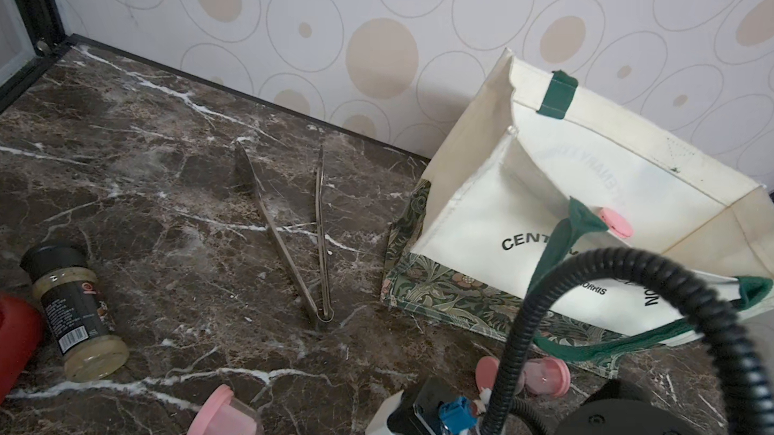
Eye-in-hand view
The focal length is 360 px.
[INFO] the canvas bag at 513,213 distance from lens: 31 centimetres
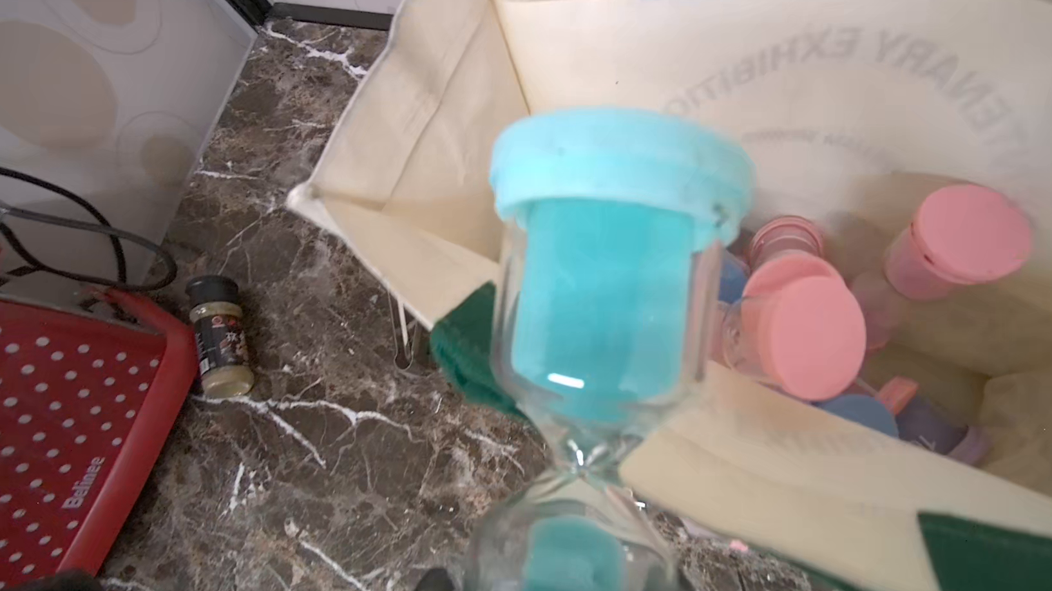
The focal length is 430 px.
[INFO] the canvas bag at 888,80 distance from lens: 19 centimetres
